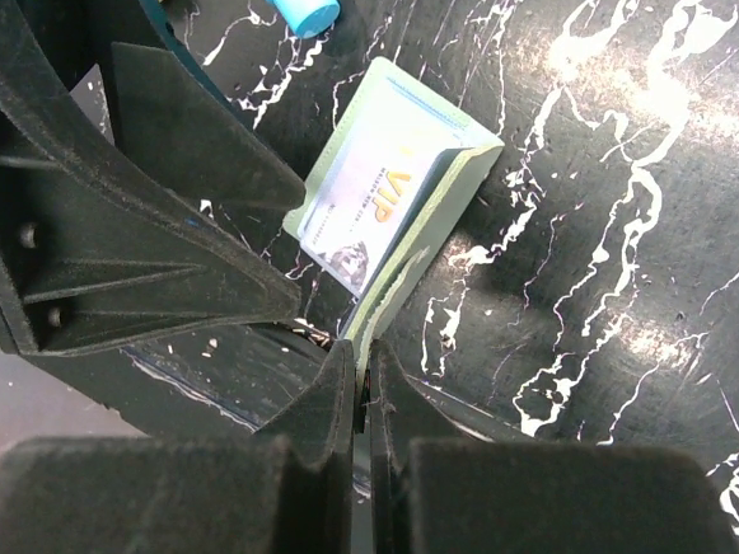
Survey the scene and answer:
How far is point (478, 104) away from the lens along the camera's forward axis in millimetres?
236

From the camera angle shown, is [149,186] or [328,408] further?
[149,186]

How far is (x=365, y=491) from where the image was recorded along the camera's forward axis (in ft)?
0.29

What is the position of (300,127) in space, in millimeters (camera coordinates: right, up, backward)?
(-37, 80, -267)

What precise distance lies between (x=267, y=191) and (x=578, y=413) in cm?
18.9

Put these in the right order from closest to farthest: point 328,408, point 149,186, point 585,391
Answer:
point 328,408
point 149,186
point 585,391

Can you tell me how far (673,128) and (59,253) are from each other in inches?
9.34

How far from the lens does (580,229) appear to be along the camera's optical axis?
234 mm

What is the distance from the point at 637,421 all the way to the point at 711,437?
0.107ft

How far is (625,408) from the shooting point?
0.25 m

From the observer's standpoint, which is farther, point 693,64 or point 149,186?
point 693,64

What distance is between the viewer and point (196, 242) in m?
0.14

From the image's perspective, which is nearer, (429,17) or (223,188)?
(223,188)

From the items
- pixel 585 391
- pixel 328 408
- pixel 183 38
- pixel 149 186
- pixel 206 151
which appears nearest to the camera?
pixel 328 408

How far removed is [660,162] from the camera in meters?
0.22

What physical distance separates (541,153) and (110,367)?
318mm

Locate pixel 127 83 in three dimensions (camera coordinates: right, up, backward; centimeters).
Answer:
(-8.5, 6.8, -17.5)

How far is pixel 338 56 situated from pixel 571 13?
109 mm

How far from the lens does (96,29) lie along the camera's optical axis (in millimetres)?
164

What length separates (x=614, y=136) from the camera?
0.724ft

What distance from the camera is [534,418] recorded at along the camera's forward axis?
0.26 metres

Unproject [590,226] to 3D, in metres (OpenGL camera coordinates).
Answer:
(0.103, 0.023, -0.232)

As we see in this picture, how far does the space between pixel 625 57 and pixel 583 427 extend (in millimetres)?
177
